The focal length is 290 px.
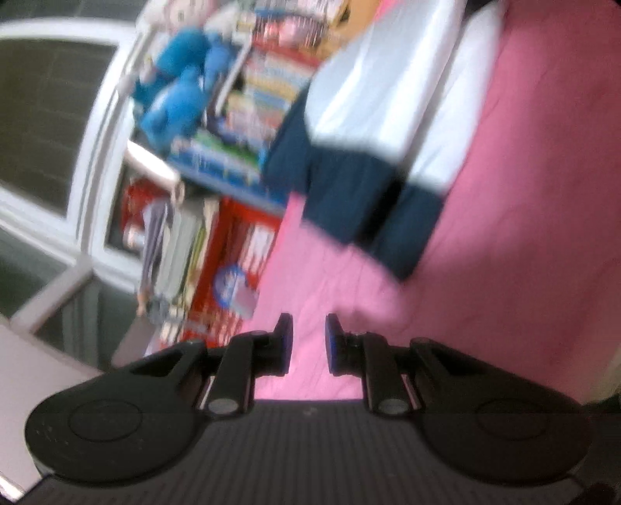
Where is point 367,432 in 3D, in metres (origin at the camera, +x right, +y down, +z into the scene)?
(0.012, 0.038, 0.052)

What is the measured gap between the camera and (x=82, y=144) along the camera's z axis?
60.9cm

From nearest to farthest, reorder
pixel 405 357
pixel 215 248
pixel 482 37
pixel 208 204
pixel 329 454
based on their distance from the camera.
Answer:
pixel 329 454 < pixel 405 357 < pixel 482 37 < pixel 208 204 < pixel 215 248

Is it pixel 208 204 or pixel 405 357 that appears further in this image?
pixel 208 204

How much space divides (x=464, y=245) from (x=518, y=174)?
0.041m

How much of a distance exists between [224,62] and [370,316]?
621 millimetres

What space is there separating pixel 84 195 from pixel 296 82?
2.251 feet

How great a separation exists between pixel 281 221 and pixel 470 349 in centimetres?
52.0

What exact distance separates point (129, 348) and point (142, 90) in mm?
589

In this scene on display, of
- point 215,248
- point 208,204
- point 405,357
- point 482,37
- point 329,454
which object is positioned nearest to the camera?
point 329,454

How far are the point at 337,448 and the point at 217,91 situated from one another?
2.165 ft

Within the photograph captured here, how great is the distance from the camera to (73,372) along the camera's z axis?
0.385 meters

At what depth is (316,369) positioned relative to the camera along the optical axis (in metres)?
0.212

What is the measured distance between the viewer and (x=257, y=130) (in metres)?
0.576

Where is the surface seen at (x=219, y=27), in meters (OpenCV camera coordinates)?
(-0.220, -0.547, 0.525)

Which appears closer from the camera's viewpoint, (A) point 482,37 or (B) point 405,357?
(B) point 405,357

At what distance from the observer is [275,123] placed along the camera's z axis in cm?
58.2

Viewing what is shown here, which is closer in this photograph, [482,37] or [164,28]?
[482,37]

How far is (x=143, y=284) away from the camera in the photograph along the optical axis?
0.565 metres

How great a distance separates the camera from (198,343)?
89mm

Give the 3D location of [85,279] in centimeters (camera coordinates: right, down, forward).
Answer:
(-66.6, 8.0, 67.1)

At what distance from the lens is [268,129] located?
1.904 feet

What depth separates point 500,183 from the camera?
0.105 m
